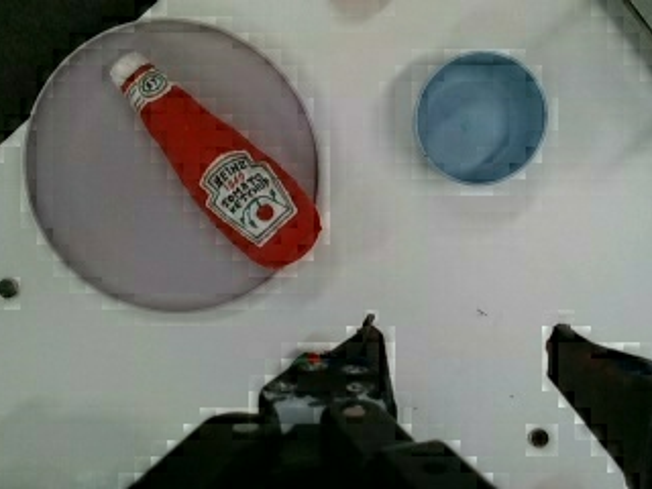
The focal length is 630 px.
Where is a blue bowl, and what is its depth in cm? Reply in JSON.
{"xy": [481, 117], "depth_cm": 55.2}
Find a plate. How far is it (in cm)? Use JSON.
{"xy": [90, 225], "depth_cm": 55.0}
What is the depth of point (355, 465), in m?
0.09
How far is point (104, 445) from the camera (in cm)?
55.5
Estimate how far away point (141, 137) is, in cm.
55.1
